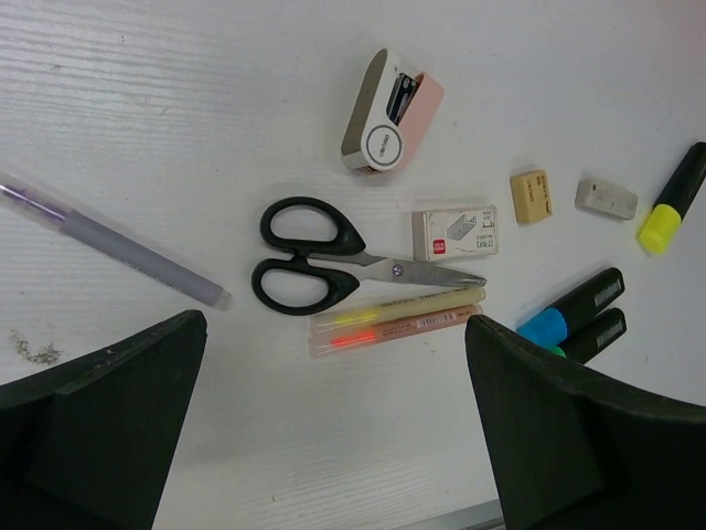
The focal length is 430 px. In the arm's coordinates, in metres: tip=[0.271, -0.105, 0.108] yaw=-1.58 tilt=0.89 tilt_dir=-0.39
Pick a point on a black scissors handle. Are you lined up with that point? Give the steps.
Black scissors handle: pixel (342, 284)
Where the gripper would land, going straight down: (267, 290)
Offset right in the image ≈ 0.043 m
Offset up in the image ≈ 0.002 m
Image right, in the arm's axes = (cos(yaw), sin(yaw)) = (cos(-1.58), sin(-1.58)) = (-0.009, -1.000)
Image up, in the arm's axes = (-sin(yaw), cos(yaw)) = (1.000, -0.009)
Move = offset right × image right + offset up × image up = 0.043 × (-0.009, -1.000) + 0.002 × (1.000, -0.009) = (0.002, -0.043) m
New position = tip + move = (0.271, -0.105) + (0.002, -0.043) = (0.273, -0.148) m
Length of the move = √(0.002² + (-0.043)²) = 0.043 m
Lined up (within 0.02 m)? 0.043 ≥ 0.02, so no
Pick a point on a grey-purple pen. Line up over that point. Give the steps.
Grey-purple pen: pixel (38, 207)
Where the gripper would land, going straight down: (267, 290)
Offset right in the image ≈ -0.102 m
Offset up in the image ≈ 0.041 m
Image right, in the arm's axes = (cos(yaw), sin(yaw)) = (cos(-1.58), sin(-1.58)) = (-0.009, -1.000)
Image up, in the arm's axes = (-sin(yaw), cos(yaw)) = (1.000, -0.009)
Move = offset right × image right + offset up × image up = -0.102 × (-0.009, -1.000) + 0.041 × (1.000, -0.009) = (0.042, 0.102) m
New position = tip + move = (0.271, -0.105) + (0.042, 0.102) = (0.313, -0.003) m
Length of the move = √(0.042² + 0.102²) = 0.110 m
Lined up before the move (within 0.02 m)? 0.110 ≥ 0.02, so no
